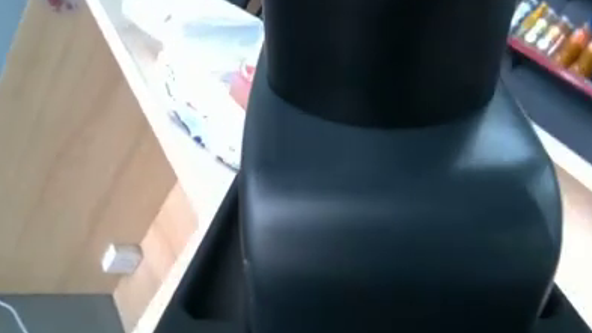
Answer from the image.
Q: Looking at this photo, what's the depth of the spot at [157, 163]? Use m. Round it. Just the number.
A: 1.20
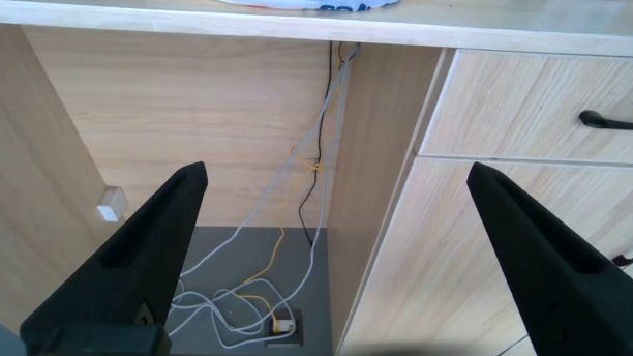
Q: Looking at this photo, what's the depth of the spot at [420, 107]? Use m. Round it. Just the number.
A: 0.34
